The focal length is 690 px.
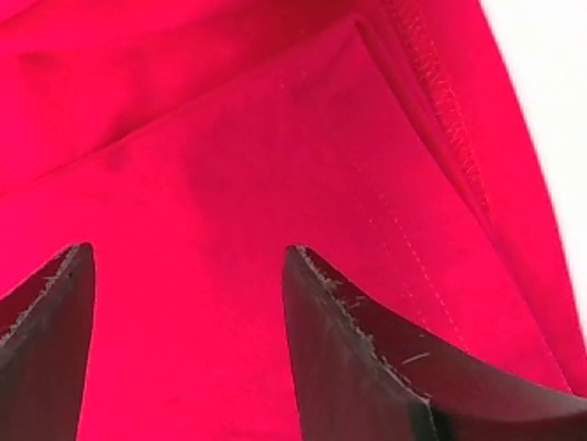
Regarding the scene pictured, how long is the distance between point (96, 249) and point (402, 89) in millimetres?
98

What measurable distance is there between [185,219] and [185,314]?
1.09 inches

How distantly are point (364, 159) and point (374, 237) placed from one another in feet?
0.064

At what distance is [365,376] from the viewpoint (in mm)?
84

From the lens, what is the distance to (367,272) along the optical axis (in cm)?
17.9

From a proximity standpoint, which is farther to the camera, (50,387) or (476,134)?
(476,134)

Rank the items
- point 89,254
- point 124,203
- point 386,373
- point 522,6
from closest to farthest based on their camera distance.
point 386,373 → point 89,254 → point 522,6 → point 124,203

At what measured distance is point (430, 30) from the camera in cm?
16.8

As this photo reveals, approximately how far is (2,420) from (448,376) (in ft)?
0.171

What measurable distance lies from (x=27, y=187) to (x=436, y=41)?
0.405 feet

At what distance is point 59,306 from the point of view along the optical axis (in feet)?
0.355

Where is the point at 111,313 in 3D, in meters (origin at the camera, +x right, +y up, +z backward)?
(-0.054, -0.028, -0.202)

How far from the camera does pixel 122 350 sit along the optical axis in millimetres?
203

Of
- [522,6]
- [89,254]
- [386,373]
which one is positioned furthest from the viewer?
[522,6]

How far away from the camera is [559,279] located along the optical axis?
173 mm

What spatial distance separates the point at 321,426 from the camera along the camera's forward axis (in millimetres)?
112

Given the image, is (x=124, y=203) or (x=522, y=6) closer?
(x=522, y=6)

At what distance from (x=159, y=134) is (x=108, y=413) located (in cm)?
8.7

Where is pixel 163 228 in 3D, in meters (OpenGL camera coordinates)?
(-0.037, -0.002, -0.193)

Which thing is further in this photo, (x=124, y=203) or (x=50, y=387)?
(x=124, y=203)

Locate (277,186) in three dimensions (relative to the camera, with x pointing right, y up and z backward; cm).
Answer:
(-0.5, 0.9, -18.2)

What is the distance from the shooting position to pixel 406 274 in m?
0.176

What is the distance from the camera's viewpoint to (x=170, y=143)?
18.8 centimetres
